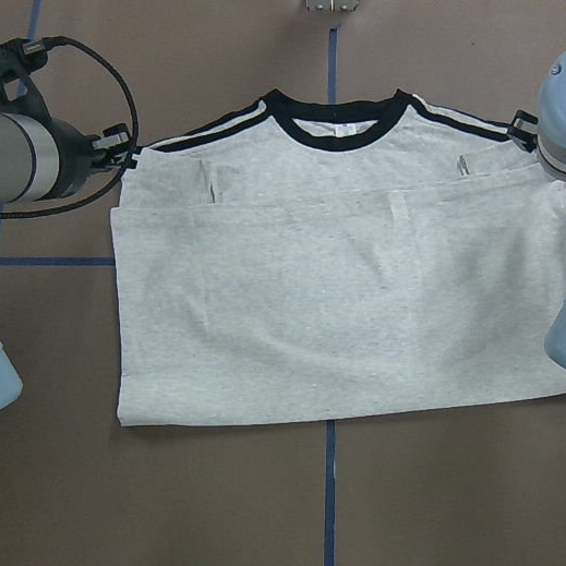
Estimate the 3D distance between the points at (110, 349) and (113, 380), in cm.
3.7
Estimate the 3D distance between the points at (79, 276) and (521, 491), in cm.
55.8
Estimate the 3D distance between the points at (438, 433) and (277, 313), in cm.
22.6
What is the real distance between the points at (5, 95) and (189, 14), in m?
0.438
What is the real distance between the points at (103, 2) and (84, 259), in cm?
38.5
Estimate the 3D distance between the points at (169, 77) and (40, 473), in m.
0.526
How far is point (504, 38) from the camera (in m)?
1.020
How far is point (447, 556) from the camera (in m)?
0.784
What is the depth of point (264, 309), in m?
0.869
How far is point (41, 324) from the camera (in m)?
0.864
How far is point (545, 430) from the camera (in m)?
0.829
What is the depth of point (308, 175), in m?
0.935
